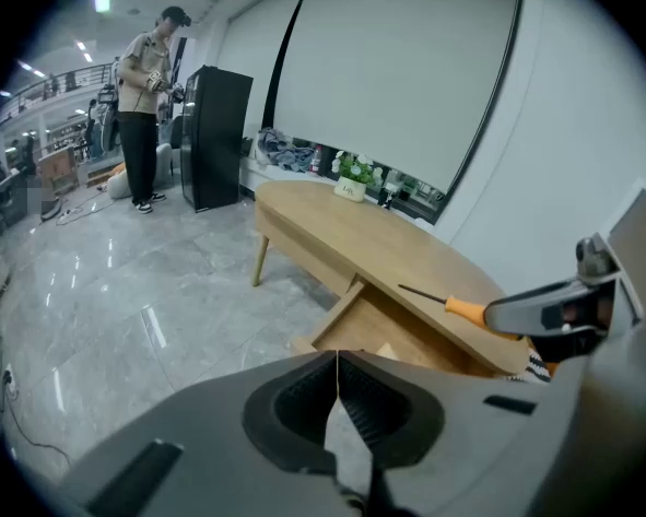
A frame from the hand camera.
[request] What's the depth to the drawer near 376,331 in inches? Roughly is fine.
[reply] Maybe 13 inches.
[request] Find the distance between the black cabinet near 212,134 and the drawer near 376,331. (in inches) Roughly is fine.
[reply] About 59 inches apart.
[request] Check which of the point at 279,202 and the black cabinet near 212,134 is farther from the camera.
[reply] Looks like the black cabinet near 212,134.
